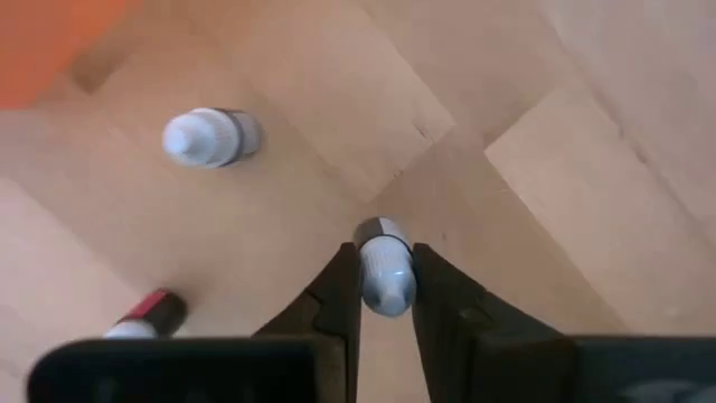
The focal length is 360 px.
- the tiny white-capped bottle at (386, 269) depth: 9 cm
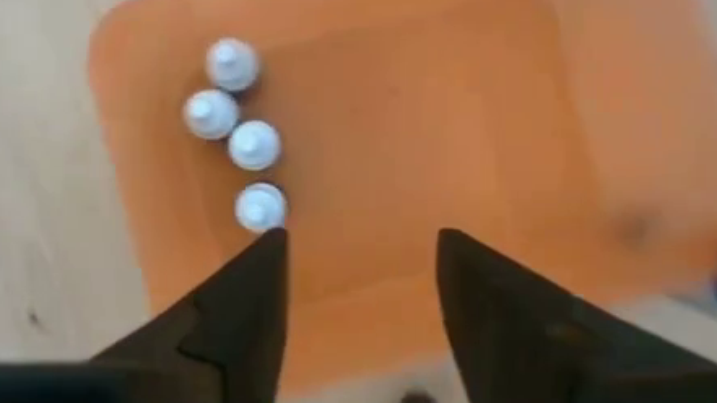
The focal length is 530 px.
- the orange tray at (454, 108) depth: 23 cm
